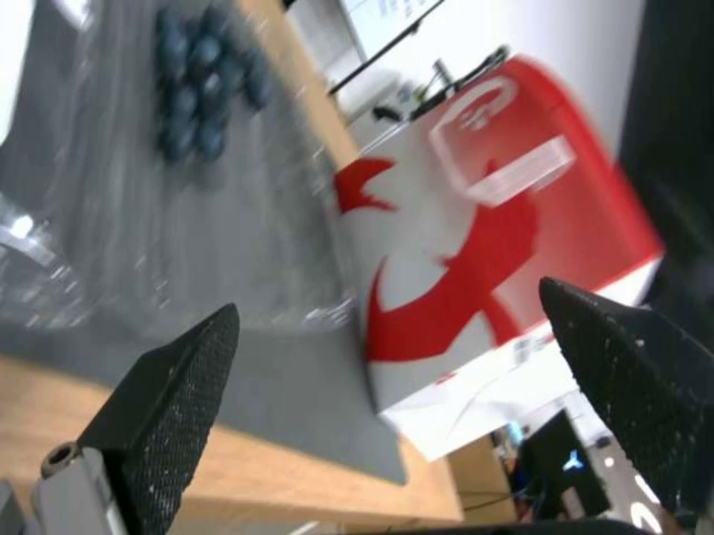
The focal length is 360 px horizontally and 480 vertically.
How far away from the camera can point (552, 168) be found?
0.334m

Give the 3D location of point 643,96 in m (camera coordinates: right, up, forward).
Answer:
(2.774, 1.258, 3.447)

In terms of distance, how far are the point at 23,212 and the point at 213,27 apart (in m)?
0.144

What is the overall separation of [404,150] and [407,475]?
0.309 metres

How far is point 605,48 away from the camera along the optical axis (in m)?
3.127

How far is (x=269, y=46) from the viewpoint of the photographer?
49.5 centimetres

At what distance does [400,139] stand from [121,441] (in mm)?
481

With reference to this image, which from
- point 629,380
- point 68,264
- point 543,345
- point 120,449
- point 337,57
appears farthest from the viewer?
point 337,57

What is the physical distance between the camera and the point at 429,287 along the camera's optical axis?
1.302 feet

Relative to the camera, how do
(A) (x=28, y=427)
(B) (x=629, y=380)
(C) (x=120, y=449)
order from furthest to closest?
(A) (x=28, y=427) > (B) (x=629, y=380) > (C) (x=120, y=449)

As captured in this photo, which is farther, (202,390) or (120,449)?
(202,390)

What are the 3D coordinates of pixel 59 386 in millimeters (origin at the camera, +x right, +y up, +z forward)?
(-99, -29, 120)

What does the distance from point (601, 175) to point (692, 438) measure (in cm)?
33.6

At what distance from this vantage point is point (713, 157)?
3352 millimetres

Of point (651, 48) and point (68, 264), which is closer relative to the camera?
point (68, 264)

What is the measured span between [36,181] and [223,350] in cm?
9.7

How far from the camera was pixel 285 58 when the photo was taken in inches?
21.74

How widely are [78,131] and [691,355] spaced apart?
22.0 centimetres

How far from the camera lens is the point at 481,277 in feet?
1.226

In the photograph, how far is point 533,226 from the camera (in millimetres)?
362

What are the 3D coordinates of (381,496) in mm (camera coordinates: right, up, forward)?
(24, -156, 331)

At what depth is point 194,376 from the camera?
87 millimetres

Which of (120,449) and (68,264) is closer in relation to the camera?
(120,449)
